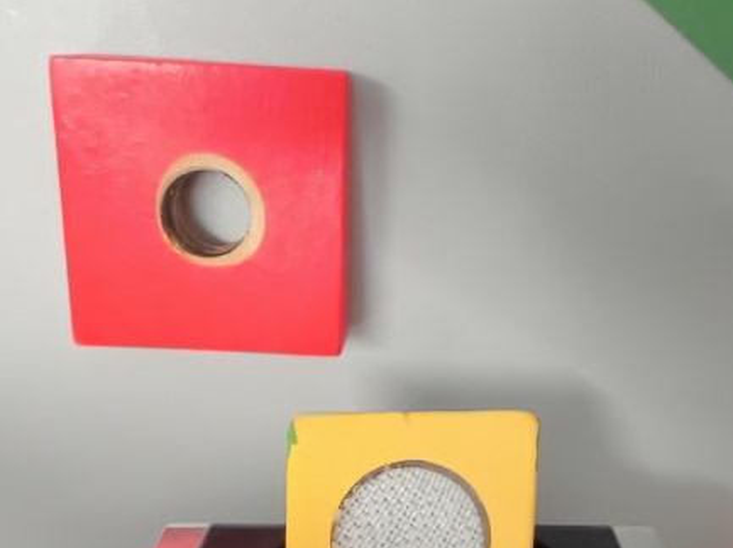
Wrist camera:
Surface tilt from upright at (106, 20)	90 degrees
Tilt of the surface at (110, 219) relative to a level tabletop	2 degrees
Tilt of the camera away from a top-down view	15 degrees
